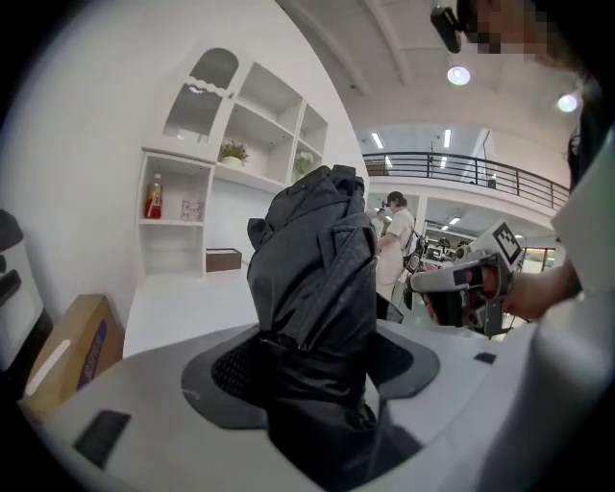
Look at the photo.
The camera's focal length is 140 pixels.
Report the depth value at the spot at pixel (199,282). Answer in centimeters. Answer in a sentence.
Answer: The spot at pixel (199,282) sits about 52.9 centimetres away.
What is the depth value of the spot at pixel (189,312)? Answer in centimeters. Tell me briefly.
Answer: 35.0 centimetres.
At what distance from the camera does the spot at pixel (358,287) appear? Answer in centimeters. Answer in a sentence.
Answer: The depth is 7.5 centimetres.
What distance separates the spot at pixel (265,320) from the camera? Answer in centimeters. Answer in a sentence.
Answer: It's roughly 8.3 centimetres from the lens.
depth of the spot at pixel (432,314)
Answer in centimeters. Tell me briefly.
Answer: Depth: 16.2 centimetres.
What is the depth value of the spot at pixel (271,323)? Answer in centimeters. Tell me briefly.
Answer: 8.0 centimetres.
Quick one: depth of the spot at pixel (247,317)? Answer in centimeters. Answer in a sentence.
Answer: The depth is 40.9 centimetres.
